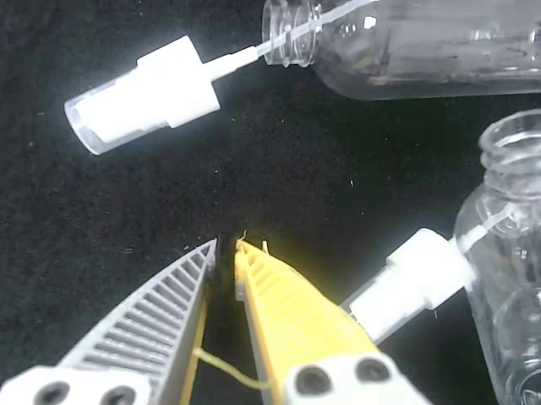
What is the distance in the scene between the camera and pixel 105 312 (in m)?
0.129

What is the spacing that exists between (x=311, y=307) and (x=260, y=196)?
4.9 centimetres

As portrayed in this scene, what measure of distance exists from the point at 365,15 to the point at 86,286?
0.120 m

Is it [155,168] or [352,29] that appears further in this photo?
[155,168]

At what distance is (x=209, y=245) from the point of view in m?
0.125

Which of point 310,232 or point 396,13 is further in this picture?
point 310,232

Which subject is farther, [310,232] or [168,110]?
[310,232]

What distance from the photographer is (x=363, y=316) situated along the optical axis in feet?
0.396

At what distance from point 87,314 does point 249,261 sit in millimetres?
57

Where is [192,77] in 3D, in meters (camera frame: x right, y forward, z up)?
(-0.020, 0.111, 0.035)

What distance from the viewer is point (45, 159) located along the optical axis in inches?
5.04

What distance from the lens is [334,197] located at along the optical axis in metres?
0.140

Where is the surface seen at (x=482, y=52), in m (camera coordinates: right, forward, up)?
(0.064, 0.112, 0.042)

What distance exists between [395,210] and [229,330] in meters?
0.074

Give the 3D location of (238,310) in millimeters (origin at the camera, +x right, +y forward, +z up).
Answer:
(-8, 130, -38)

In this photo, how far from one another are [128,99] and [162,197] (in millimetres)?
35

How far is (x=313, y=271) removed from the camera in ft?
0.452

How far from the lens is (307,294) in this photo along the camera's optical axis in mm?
105

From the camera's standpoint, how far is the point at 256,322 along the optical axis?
10.1 centimetres

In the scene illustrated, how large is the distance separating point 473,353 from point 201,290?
0.347 feet

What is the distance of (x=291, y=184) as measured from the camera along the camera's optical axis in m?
0.138
